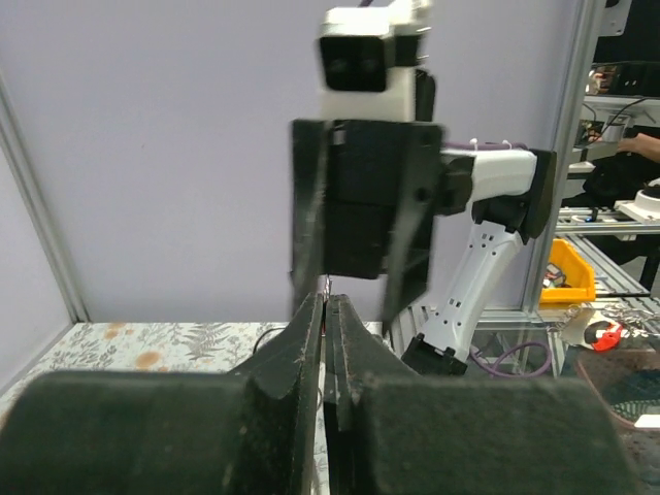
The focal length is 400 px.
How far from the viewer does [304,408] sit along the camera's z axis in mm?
63

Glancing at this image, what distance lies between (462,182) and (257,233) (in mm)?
555

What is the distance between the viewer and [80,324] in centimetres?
90.4

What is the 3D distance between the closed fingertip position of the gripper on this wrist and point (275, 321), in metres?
0.805

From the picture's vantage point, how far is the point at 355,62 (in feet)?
0.754

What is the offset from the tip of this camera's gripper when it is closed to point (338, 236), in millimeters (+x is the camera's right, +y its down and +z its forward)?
(8, -29, 112)

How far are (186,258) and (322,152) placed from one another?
28.29 inches

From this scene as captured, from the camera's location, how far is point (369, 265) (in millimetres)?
263

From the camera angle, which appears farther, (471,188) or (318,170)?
(471,188)

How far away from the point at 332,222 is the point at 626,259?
4.593 ft

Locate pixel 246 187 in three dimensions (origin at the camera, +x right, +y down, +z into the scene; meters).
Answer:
(-0.170, -0.131, 0.797)

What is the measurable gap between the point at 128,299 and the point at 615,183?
1.645 metres

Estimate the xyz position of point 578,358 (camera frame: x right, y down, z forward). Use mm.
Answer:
(453, 195, 733)

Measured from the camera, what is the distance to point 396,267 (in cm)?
20.1

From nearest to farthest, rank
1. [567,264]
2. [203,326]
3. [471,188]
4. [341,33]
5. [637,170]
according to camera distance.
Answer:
1. [341,33]
2. [471,188]
3. [203,326]
4. [567,264]
5. [637,170]

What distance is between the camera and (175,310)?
3.075 feet

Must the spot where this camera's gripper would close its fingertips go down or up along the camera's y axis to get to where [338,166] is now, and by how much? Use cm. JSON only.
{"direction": "up", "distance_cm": 7.2}

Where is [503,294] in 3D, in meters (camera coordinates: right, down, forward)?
(0.370, 0.090, 0.865)

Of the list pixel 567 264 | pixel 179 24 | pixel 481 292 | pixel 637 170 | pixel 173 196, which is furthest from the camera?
pixel 637 170

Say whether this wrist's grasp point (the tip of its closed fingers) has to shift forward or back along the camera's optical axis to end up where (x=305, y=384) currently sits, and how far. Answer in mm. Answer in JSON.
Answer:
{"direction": "back", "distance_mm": 78}

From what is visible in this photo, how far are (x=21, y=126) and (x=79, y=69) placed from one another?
0.577ft

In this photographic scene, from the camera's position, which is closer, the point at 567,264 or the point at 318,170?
the point at 318,170

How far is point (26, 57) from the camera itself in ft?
2.325

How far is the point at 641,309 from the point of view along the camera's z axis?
2.818 feet

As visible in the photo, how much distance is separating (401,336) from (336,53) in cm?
65.9

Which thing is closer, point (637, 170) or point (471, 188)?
point (471, 188)

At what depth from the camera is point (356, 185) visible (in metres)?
0.248
